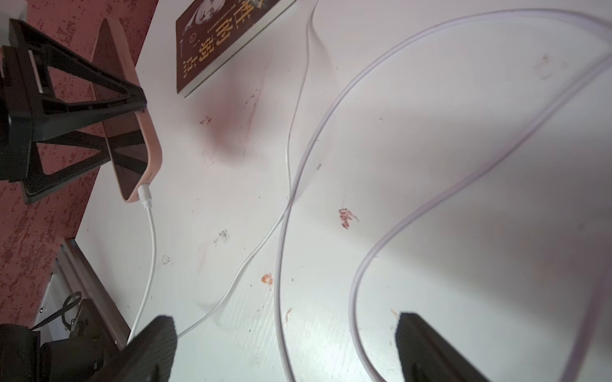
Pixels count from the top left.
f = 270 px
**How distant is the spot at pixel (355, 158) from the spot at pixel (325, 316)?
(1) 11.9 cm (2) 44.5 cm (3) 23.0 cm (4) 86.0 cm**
(1) 11.9 cm

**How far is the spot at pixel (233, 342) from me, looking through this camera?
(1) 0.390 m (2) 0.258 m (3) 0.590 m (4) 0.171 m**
(2) 0.258 m

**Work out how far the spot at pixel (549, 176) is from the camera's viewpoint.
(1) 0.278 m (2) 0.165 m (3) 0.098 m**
(2) 0.165 m

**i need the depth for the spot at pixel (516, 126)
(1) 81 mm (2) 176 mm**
(2) 176 mm

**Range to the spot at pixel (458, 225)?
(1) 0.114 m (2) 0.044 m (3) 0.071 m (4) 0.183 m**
(4) 0.183 m

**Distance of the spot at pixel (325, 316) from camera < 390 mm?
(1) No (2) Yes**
(2) Yes

